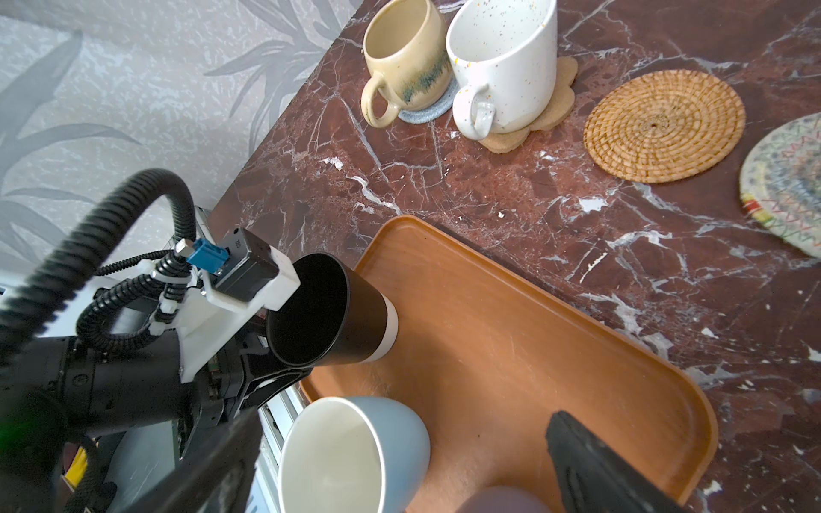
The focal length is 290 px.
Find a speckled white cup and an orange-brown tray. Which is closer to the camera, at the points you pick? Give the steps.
Speckled white cup: pixel (500, 41), depth ≈ 29.9 cm
Orange-brown tray: pixel (497, 357), depth ≈ 25.3 cm
Comparison: 25.3 < 29.9
Answer: orange-brown tray
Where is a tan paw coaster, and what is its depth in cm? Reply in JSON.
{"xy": [500, 143], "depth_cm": 31.6}
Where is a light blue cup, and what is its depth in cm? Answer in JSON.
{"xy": [335, 465], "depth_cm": 22.8}
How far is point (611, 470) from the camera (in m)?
0.067
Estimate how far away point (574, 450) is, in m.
0.079
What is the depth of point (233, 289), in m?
0.174
